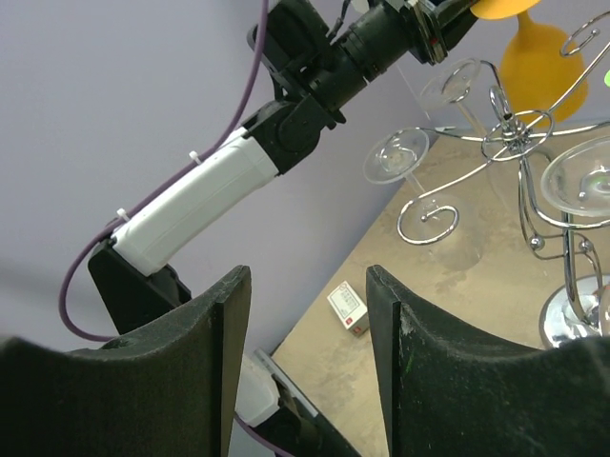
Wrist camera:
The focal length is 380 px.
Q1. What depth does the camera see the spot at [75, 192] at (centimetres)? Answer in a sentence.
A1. The spot at [75, 192] is at a depth of 65.7 centimetres.

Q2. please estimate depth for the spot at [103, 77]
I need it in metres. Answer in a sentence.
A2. The spot at [103, 77] sits 0.647 metres from the camera.

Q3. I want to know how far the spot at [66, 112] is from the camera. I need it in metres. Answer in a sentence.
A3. Seen from the camera, the spot at [66, 112] lies at a depth of 0.633 metres.

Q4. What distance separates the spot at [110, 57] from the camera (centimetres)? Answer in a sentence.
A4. From the viewpoint of this photo, the spot at [110, 57] is 64.7 centimetres away.

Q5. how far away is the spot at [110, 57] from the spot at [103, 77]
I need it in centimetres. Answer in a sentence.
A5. From the spot at [103, 77] to the spot at [110, 57] it is 3.7 centimetres.

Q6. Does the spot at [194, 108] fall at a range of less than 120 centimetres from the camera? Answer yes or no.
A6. Yes.

